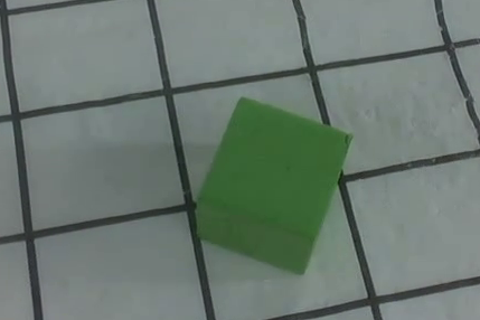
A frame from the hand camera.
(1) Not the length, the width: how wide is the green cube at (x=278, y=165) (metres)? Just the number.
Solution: 0.034
